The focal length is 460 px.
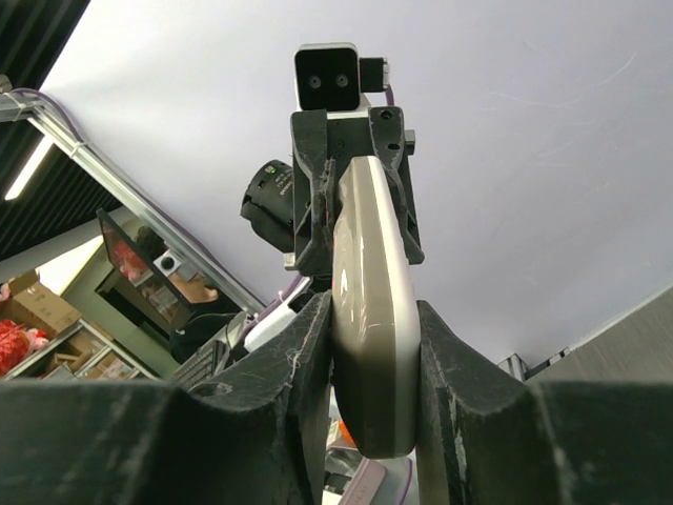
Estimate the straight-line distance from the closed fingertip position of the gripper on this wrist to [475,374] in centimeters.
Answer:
7.0

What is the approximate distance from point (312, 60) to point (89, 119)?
2.196ft

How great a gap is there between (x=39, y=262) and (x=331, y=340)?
4.846 metres

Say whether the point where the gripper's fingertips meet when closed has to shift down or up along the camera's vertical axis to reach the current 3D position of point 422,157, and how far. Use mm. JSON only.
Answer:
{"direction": "up", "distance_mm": 170}

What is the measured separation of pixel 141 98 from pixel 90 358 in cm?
364.3

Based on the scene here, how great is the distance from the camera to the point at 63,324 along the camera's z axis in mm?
3827

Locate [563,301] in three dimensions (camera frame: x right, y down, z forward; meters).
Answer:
(0.400, 0.087, 0.765)

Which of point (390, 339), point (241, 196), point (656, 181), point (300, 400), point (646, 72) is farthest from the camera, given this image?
point (241, 196)

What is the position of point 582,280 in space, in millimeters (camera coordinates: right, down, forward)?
(422, 48, 742)

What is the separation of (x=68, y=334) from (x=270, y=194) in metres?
4.077

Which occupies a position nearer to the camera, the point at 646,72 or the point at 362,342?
the point at 362,342

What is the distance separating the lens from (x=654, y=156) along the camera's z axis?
639 millimetres

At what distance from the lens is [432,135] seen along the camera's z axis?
703mm

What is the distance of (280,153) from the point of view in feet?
2.524

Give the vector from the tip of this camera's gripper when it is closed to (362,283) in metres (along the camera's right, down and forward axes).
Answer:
(-0.005, -0.009, -0.030)

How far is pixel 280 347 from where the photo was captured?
9.8 cm

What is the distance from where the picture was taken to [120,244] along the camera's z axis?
0.770 m

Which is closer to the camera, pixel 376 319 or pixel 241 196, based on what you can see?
pixel 376 319

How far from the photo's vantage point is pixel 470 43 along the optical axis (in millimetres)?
640

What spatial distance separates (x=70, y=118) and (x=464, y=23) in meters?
0.675

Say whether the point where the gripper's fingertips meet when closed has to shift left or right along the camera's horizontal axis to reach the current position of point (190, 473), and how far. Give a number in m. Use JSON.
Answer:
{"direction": "left", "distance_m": 0.026}

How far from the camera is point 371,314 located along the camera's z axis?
0.360 feet

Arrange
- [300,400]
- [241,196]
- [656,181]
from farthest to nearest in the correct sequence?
1. [241,196]
2. [656,181]
3. [300,400]

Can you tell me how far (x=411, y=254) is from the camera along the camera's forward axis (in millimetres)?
242

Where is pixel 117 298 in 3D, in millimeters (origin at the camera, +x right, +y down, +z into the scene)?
(-2055, 434, 4501)

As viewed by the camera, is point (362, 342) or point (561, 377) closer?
point (362, 342)

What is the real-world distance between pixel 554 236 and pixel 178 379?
858 mm
